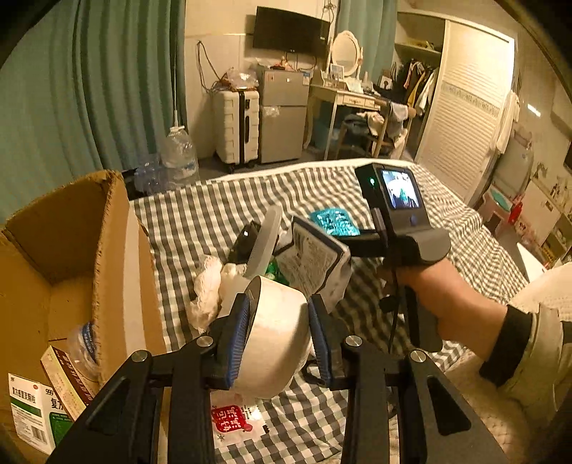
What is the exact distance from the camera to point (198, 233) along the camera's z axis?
31.4 cm

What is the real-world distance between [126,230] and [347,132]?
1869 mm

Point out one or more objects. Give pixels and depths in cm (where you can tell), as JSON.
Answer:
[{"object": "cardboard box", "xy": [72, 257]}, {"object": "tape roll", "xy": [275, 339], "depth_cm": 10.0}]

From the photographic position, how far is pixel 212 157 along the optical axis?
177.6 centimetres

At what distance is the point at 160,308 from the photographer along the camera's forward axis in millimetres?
237

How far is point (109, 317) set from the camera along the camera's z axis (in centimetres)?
9.4

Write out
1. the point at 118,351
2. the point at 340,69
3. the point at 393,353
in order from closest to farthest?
the point at 118,351 → the point at 393,353 → the point at 340,69

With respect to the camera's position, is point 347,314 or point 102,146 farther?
point 102,146

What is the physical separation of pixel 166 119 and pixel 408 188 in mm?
1896

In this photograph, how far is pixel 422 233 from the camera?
173mm

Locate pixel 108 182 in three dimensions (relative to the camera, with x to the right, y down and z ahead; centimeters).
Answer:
(-17.1, -6.2, 16.9)

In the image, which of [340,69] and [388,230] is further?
[340,69]

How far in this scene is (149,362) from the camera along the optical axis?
62 millimetres

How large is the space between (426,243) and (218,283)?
0.211 m

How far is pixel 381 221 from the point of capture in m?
0.197

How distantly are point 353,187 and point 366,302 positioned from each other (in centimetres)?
26.1

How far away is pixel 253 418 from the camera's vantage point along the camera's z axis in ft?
0.550

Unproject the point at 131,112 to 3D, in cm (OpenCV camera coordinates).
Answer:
(-117.2, -106.3, 123.6)
